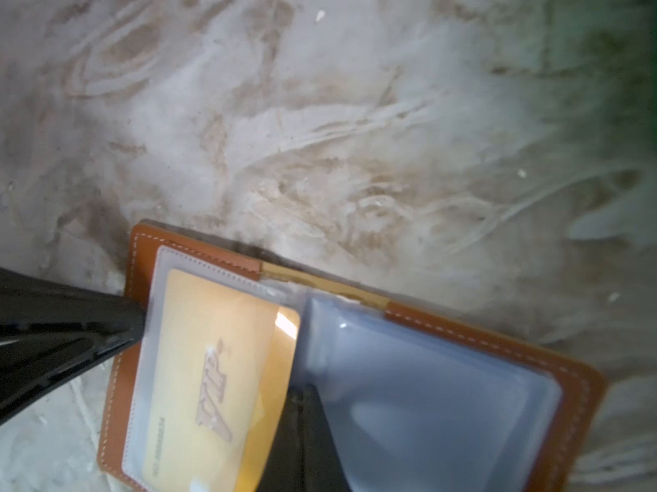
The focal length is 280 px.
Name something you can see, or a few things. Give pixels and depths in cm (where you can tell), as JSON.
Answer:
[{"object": "open card holder", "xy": [582, 386], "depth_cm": 8.6}, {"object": "clear sleeve", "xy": [153, 341]}, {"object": "gold card", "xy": [209, 361], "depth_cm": 9.8}]

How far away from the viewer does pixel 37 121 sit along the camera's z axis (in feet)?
0.358

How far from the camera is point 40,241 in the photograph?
115 mm

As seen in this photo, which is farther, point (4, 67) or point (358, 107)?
point (4, 67)

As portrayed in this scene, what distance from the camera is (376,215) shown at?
0.301 ft

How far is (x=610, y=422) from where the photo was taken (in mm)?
88

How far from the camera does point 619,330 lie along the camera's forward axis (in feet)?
0.279

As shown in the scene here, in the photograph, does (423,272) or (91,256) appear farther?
(91,256)

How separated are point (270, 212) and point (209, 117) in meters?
0.040

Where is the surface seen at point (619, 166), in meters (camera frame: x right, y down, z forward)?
(0.077, -0.020, 0.081)

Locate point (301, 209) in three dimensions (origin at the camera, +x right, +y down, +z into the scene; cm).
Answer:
(-1.0, -1.2, 9.5)

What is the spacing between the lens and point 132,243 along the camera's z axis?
0.347ft

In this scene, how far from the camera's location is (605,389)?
0.086 m

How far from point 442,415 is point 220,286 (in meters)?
0.083

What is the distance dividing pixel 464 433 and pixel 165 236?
12.1 centimetres

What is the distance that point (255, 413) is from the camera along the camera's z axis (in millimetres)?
95

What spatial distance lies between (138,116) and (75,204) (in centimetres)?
4.8
